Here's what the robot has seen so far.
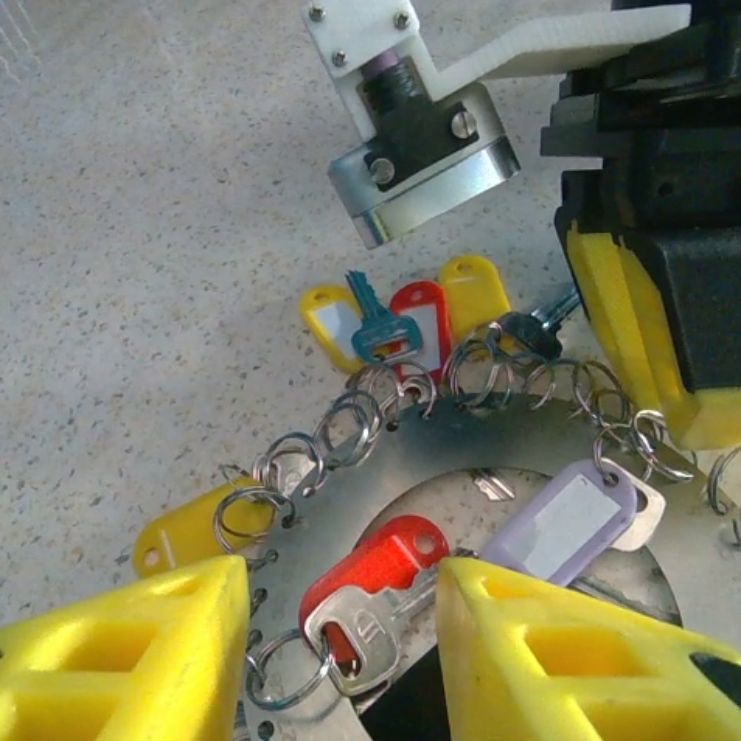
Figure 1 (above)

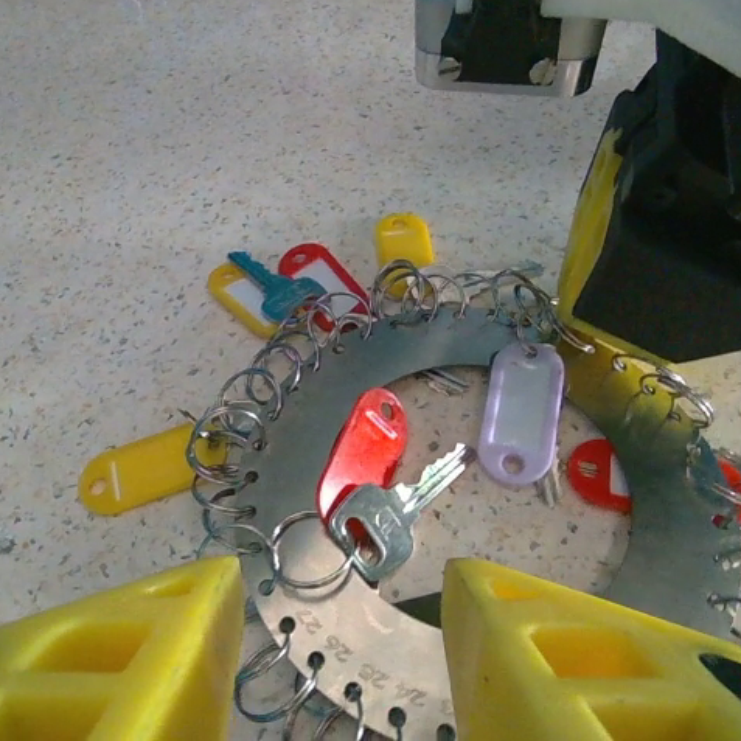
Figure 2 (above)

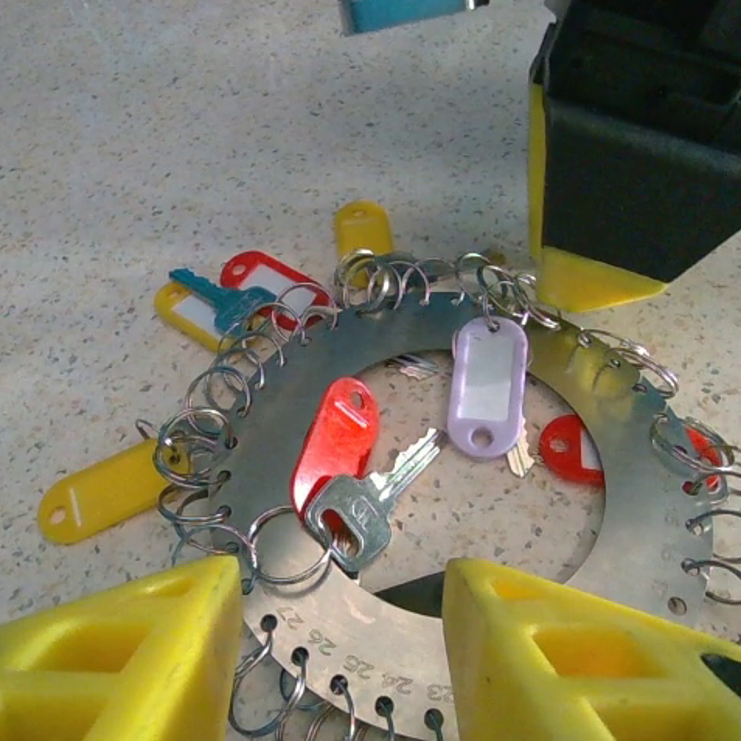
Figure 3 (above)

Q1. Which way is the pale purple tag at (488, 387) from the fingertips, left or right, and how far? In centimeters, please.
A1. right: 4.5 cm

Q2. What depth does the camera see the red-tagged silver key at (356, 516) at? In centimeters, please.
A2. 16.6 cm

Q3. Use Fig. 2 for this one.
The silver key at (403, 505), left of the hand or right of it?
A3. right

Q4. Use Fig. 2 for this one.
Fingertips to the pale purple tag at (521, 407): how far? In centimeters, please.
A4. 11.3 cm

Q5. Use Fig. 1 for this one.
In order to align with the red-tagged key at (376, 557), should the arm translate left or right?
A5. right

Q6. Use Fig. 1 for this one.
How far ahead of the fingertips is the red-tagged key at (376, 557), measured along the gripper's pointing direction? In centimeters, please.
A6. 6.1 cm

